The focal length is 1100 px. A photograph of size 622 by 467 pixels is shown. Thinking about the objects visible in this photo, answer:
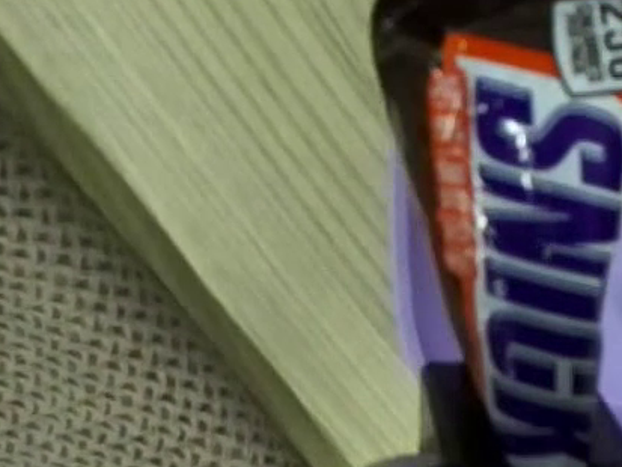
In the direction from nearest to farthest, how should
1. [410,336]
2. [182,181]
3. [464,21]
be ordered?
[464,21] → [410,336] → [182,181]

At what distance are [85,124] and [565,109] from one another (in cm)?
12.8

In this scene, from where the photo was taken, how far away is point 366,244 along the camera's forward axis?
235 millimetres

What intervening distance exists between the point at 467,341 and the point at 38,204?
111 millimetres

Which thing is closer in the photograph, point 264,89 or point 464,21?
point 464,21

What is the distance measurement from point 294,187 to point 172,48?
0.037m

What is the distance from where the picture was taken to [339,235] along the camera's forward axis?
0.769ft

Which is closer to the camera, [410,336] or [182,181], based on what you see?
[410,336]

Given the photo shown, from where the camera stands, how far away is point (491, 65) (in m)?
0.123

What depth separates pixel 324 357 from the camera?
24.6 cm

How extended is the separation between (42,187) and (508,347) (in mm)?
117

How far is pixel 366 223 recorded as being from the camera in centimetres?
23.3

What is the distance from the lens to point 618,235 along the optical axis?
5.06 inches

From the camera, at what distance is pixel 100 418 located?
23.6 centimetres

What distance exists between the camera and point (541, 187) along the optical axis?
127 millimetres

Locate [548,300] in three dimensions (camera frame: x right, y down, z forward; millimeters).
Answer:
(28, 8, 131)

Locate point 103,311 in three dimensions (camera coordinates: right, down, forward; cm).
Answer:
(-4.3, 1.6, 22.6)

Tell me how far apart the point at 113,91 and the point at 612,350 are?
11.9 centimetres

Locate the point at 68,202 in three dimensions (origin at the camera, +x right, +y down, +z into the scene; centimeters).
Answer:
(-4.9, -0.6, 22.1)

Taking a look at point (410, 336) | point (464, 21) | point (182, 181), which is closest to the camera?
point (464, 21)

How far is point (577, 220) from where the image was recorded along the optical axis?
12.8 cm

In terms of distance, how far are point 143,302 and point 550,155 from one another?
0.402ft
